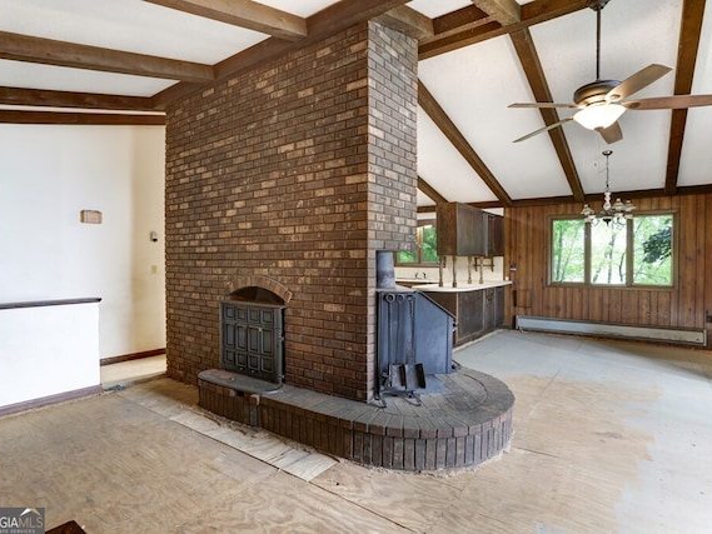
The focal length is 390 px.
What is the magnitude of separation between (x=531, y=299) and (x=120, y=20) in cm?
733

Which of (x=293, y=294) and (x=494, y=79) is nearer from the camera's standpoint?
(x=293, y=294)

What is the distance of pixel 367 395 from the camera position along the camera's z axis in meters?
2.98

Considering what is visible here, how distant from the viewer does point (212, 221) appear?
13.5 feet

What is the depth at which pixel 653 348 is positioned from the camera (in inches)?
240

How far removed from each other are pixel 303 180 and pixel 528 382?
3.38 meters

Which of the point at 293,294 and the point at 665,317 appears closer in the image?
the point at 293,294

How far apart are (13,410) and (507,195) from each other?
24.7ft

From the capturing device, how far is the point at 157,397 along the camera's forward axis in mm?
4029

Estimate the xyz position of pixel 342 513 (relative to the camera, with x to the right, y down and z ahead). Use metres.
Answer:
(-0.07, 1.37, 2.18)

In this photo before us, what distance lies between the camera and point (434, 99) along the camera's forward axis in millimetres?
5093

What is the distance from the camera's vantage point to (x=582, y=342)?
21.5ft

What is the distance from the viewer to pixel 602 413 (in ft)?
11.6

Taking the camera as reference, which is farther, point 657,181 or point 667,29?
point 657,181

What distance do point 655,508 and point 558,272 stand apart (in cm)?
569

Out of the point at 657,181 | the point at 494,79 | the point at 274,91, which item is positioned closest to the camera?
the point at 274,91

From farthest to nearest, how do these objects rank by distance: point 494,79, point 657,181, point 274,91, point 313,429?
point 657,181
point 494,79
point 274,91
point 313,429

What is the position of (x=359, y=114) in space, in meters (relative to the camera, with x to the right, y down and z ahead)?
(0.03, -1.15, 2.96)

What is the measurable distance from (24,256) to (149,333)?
5.78 ft

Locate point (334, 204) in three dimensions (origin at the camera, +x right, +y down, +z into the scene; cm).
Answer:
(-16, -49, 309)

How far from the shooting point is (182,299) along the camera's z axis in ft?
14.8

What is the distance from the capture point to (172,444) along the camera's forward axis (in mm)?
3017

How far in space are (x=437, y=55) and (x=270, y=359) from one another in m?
3.60
